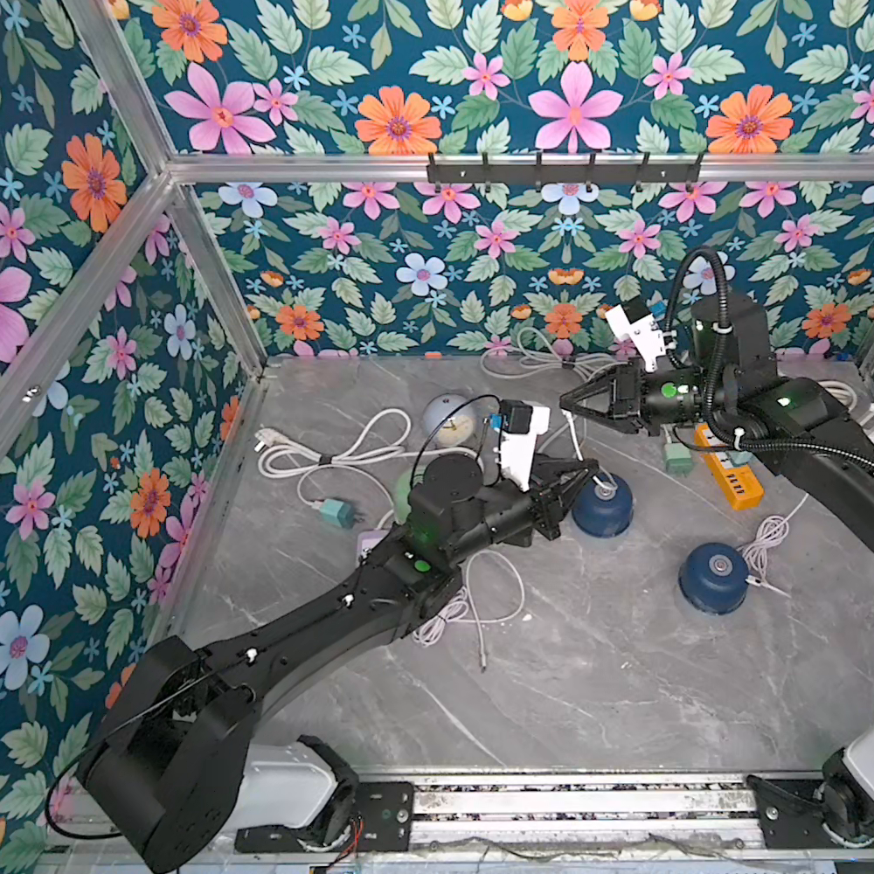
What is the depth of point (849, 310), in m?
1.189
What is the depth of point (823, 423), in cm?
55.1
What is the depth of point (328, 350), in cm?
125.0
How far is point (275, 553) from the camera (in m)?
0.977
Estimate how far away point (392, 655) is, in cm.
87.6
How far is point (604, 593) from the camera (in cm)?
93.6
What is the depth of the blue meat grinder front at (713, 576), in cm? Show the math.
Edge pixels: (713, 540), (713, 613)
Actual size ≈ 9.5 cm
Apparent size = 613 - 540 = 73 px
Focal length ≈ 640 px
Distance from the camera = focal length × actual size / apparent size = 640 × 9.5 / 73 = 83.3 cm
